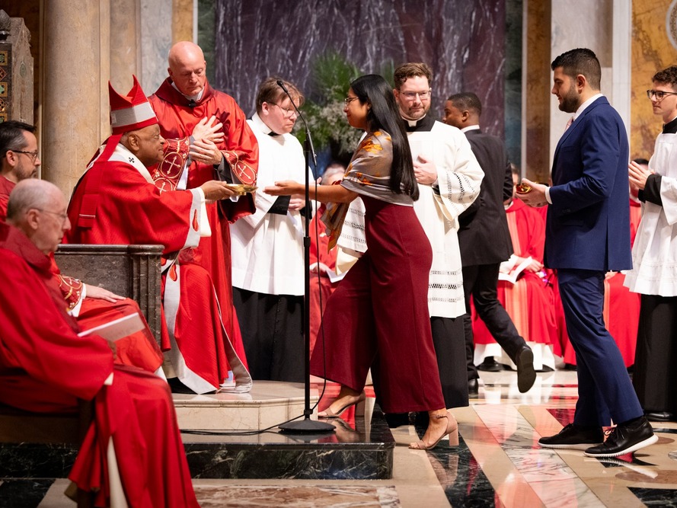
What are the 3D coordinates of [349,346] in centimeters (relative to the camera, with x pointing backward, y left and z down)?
(-969, -5, 43)

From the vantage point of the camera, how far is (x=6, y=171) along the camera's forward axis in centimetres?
981

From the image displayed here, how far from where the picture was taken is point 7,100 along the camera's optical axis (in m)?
12.0

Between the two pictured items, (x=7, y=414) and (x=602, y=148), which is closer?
(x=7, y=414)

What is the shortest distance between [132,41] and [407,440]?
830 cm

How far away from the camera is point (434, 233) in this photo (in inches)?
428

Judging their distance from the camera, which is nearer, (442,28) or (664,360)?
(664,360)

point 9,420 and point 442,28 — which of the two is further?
point 442,28

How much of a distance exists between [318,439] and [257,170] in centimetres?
284

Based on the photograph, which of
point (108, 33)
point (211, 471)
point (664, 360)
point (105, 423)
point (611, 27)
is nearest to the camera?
point (105, 423)

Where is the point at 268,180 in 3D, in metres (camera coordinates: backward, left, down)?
(-12.18, 0.41, -0.43)

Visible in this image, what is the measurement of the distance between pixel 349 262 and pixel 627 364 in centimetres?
335

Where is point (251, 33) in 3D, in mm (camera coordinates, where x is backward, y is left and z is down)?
(-20177, 844, -2148)

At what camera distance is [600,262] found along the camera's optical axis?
960 cm

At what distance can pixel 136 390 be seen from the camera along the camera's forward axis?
676cm

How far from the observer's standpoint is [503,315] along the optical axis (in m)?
13.1

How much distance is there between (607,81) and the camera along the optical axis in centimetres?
1922

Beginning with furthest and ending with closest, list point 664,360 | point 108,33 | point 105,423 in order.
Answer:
point 108,33, point 664,360, point 105,423

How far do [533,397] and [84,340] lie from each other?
23.4 feet

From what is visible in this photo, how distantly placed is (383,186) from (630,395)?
58.0 inches

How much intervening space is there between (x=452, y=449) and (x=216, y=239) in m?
1.88

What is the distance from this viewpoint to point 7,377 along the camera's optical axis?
22.1 feet

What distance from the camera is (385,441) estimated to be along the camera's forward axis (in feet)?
28.7
